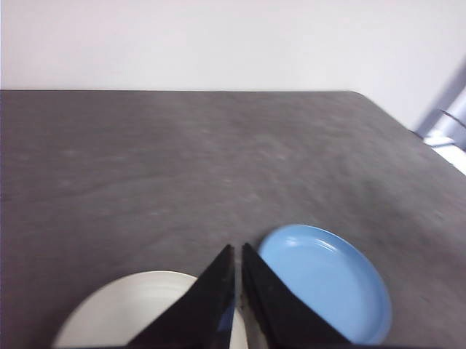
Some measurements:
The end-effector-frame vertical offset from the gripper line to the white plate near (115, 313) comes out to 8.3 inches down.
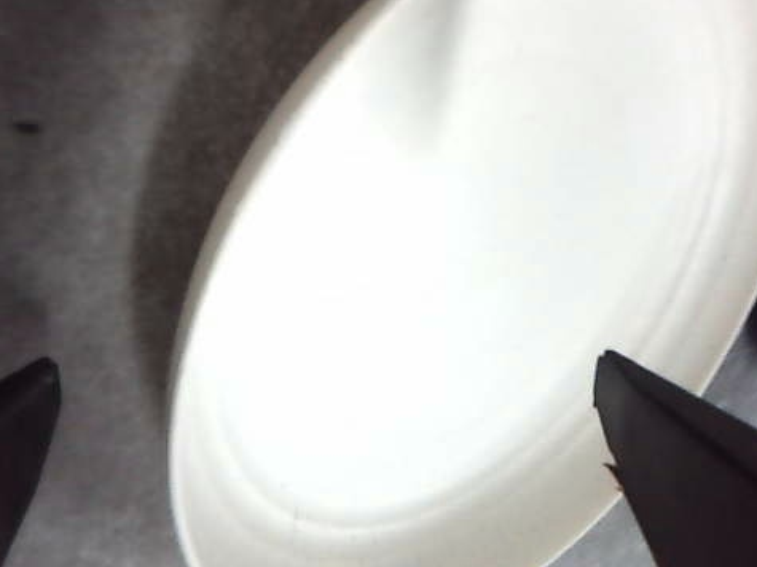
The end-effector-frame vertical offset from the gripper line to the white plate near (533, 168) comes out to 0.5 inches up.
